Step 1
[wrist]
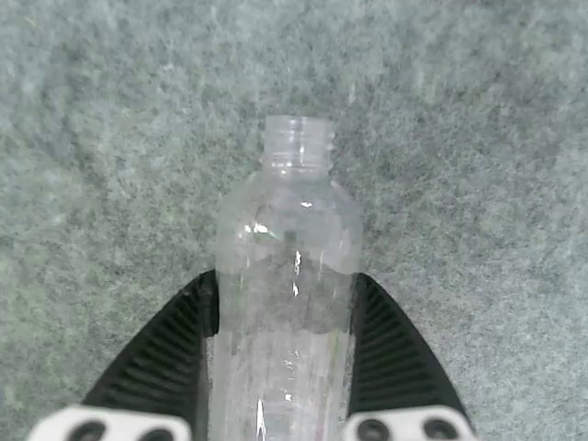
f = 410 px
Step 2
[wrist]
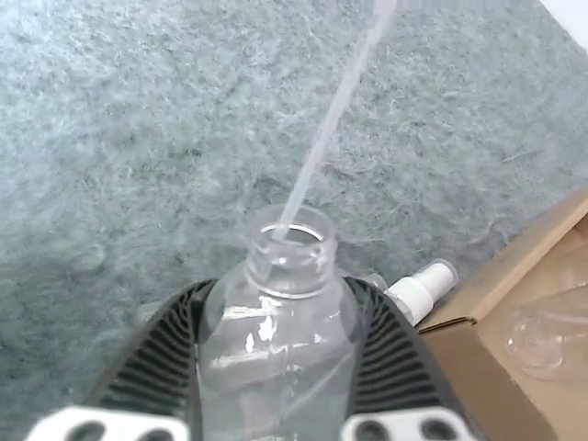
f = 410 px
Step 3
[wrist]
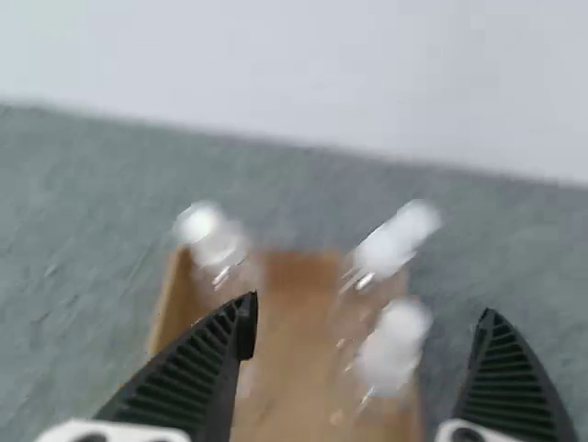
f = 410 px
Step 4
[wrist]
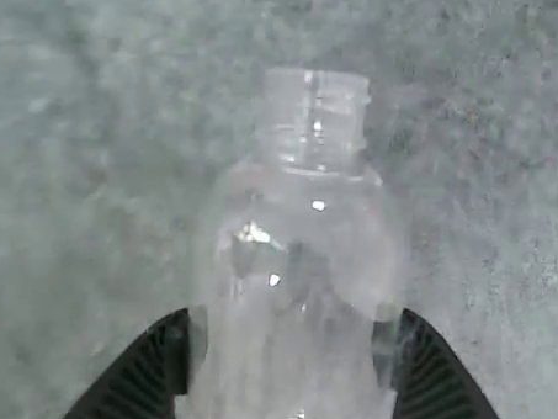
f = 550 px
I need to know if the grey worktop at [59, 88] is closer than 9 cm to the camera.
no

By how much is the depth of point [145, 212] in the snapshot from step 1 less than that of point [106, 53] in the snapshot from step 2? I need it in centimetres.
10.7 cm

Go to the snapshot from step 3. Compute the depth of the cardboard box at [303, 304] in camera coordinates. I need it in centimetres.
31.7 cm

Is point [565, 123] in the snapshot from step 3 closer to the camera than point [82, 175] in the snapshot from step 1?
no

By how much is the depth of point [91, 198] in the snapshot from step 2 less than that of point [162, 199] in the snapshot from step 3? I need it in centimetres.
16.4 cm

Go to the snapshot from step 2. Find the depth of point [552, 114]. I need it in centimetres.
32.5 cm

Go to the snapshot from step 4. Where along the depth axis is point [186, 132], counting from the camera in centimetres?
16.4 cm

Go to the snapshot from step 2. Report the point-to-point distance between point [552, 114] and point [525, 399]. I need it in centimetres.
24.5 cm

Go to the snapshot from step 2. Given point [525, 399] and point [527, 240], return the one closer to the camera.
point [525, 399]

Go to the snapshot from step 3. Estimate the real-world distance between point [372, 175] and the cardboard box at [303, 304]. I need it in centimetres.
15.4 cm

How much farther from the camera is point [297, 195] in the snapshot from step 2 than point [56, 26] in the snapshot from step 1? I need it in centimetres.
12.1 cm

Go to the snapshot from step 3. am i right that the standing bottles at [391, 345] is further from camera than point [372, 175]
no

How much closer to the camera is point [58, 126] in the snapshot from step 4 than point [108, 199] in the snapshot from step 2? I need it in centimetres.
4.6 cm

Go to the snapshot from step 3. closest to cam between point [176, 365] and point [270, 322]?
point [176, 365]

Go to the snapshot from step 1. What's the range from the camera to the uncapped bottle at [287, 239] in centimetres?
12.8 cm

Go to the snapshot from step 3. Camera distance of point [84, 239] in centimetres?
33.8 cm

